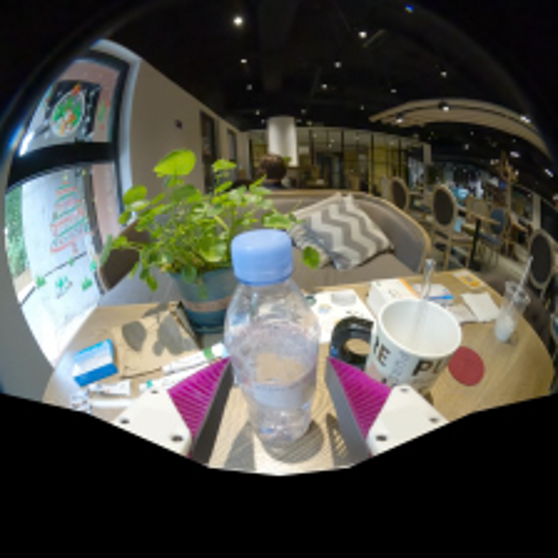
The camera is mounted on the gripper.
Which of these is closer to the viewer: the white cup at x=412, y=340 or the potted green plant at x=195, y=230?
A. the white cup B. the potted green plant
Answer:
A
